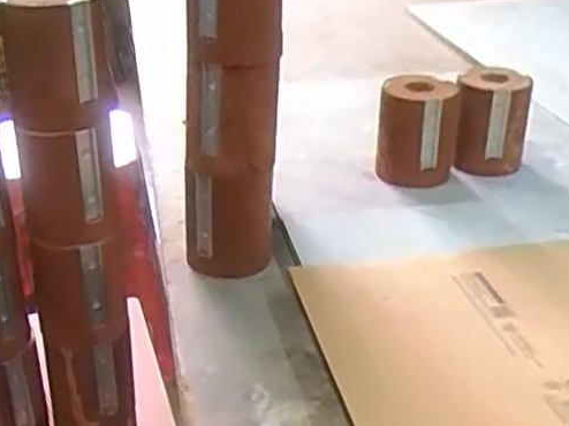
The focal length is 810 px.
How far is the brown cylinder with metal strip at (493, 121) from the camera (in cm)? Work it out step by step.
Opposite edges: (493, 67), (493, 176)
True size ~ 11.9 cm
Size in the image = 176 - 67 = 109 px
Depth = focal length * true size / size in the image = 810 * 11.9 / 109 = 88.4 cm
